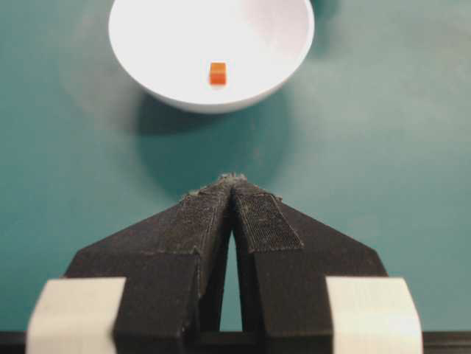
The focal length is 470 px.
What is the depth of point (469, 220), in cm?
33.6
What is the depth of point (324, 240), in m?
0.087
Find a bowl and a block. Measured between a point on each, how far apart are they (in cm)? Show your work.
Bowl: pixel (148, 66), depth ≈ 36.7 cm
Block: pixel (218, 72), depth ≈ 38.3 cm
Offset in the image plane ≈ 5.5 cm
Depth offset = 38.3 − 36.7 = 1.6 cm
Straight-line distance = √(offset in the image plane² + depth offset²) = √(5.5² + 1.6²) = 5.7 cm
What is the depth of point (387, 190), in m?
0.348
